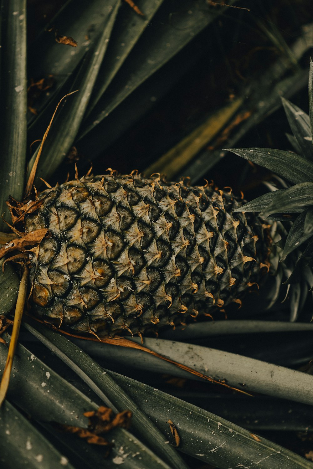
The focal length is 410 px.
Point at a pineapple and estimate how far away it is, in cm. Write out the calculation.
Position in the image: (141, 254)
Opposite edges: (30, 261), (268, 244)
Span in pixels = √((268 - 30)² + (261 - 244)²) = 239 px
True span ≈ 19.5 cm
Depth = focal length · true span / span in pixels = 410 · 19.5 / 239 = 33.5 cm
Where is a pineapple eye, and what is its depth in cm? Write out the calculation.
Position in the image: (114, 244)
Opposite edges: (112, 229), (115, 259)
Span in pixels = √((115 - 112)² + (259 - 229)²) = 30 px
True span ≈ 2.3 cm
Depth = focal length · true span / span in pixels = 410 · 2.3 / 30 = 31.4 cm
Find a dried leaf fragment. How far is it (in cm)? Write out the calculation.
Position in the image: (98, 425)
Opposite edges: (58, 429), (130, 418)
Span in pixels = √((130 - 58)² + (429 - 418)²) = 73 px
True span ≈ 5.1 cm
Depth = focal length · true span / span in pixels = 410 · 5.1 / 73 = 28.6 cm
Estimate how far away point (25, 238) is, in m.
0.312
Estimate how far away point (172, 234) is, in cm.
33.7
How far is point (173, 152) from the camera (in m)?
0.458
